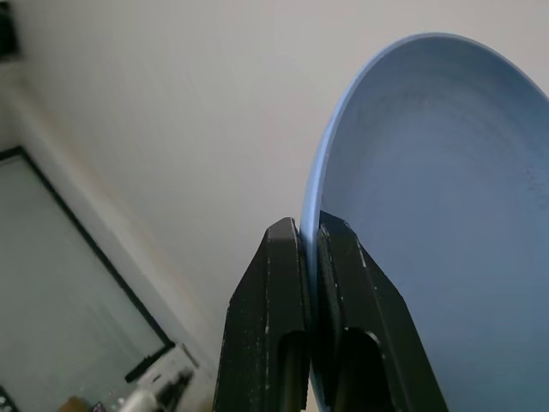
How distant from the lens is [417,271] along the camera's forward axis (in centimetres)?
13.3

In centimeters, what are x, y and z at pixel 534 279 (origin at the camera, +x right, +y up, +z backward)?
(13.0, -3.7, -16.4)

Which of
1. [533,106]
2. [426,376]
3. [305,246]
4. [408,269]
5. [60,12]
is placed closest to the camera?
[426,376]

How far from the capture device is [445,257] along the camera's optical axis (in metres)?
0.143

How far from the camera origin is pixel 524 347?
149 mm

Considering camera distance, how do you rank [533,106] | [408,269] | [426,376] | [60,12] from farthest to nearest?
[60,12] > [533,106] > [408,269] > [426,376]

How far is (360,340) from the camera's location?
6.1 cm

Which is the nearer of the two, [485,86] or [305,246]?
[305,246]

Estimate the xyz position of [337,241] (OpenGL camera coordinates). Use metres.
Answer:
(0.015, -0.008, -0.077)

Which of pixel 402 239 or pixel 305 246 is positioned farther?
pixel 402 239

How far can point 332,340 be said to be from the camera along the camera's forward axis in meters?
0.065

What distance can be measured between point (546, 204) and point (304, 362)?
18.2cm

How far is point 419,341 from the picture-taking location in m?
0.062

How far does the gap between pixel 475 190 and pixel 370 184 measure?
0.070 meters

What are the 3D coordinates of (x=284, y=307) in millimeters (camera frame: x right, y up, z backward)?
(3, -19, -64)

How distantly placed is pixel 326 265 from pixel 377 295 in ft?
0.040

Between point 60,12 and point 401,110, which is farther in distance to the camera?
point 60,12

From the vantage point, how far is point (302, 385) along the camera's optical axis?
63 mm

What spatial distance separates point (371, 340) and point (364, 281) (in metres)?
0.012

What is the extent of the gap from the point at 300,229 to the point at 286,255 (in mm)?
13

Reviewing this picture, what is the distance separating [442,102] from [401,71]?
33 millimetres

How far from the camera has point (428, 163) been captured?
145 millimetres

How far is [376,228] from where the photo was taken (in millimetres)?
127
